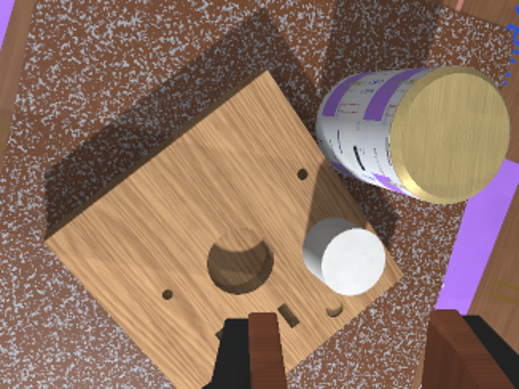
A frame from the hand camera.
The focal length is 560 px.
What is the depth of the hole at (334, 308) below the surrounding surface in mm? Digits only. 3
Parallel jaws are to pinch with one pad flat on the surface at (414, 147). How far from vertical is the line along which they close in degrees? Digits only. 0
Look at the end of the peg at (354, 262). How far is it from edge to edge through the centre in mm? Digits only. 43
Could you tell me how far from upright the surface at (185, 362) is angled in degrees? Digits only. 90
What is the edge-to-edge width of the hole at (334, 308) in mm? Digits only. 13
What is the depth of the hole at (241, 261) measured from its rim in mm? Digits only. 19
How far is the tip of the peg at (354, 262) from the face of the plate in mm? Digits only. 34
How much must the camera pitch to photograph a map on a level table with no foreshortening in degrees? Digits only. 19
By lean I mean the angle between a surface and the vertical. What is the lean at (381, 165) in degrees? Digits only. 0
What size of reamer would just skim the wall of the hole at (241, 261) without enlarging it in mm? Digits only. 45
